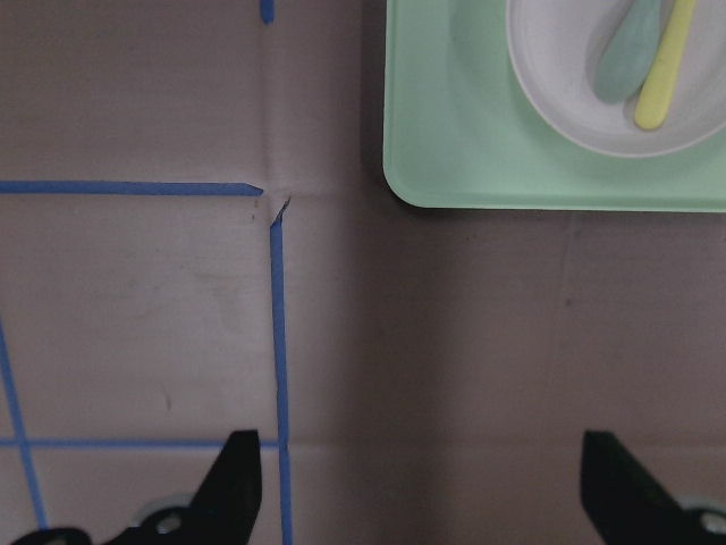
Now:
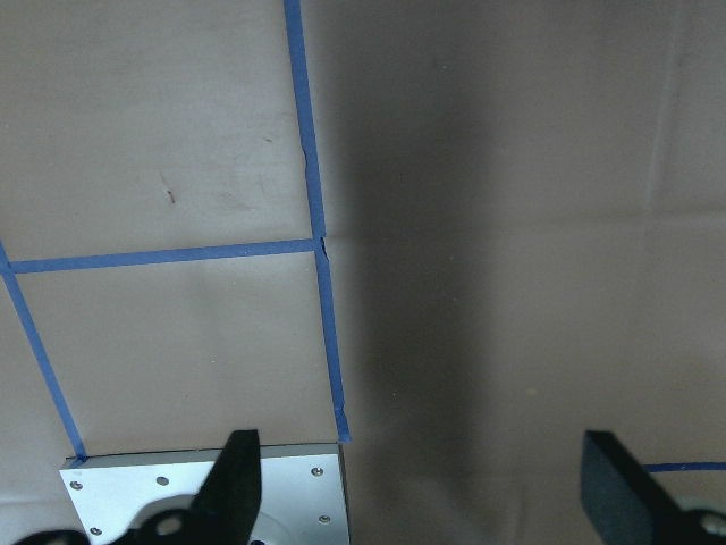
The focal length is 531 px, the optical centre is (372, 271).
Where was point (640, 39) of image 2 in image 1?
[531, 324]
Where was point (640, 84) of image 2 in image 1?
[532, 353]
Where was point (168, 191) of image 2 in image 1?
[166, 396]
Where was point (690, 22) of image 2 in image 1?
[567, 316]
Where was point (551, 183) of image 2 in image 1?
[466, 414]
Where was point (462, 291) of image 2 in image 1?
[394, 487]
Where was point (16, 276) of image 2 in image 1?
[29, 449]
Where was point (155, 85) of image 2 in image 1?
[168, 325]
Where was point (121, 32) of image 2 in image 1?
[147, 289]
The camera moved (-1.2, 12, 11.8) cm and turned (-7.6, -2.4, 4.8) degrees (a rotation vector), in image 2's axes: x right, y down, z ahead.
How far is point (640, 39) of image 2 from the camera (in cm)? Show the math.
Same point in image 1: (531, 324)
Lens distortion: small
Corrected for the turn = (531, 324) rotated by (7.6, 2.4, -4.8) degrees = (556, 239)
Disparity in y = 239 - 39 = 200 px
Pixels from centre = 239 - 271 = -32 px
Depth = (focal length · move down - pixels from centre · move ahead) / disparity = (531 · 12 - (-32) · 11.8) / 200 = (6372 - (-377.6)) / 200 = 6749.6 / 200 = 33.7 cm
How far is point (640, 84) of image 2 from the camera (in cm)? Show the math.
Same point in image 1: (532, 353)
Lens distortion: small
Corrected for the turn = (532, 353) rotated by (7.6, 2.4, -4.8) degrees = (558, 268)
Disparity in y = 268 - 84 = 184 px
Pixels from centre = 268 - 271 = -3 px
Depth = (focal length · move down - pixels from centre · move ahead) / disparity = (531 · 12 - (-3) · 11.8) / 184 = (6372 - (-35.4)) / 184 = 6407.4 / 184 = 34.8 cm
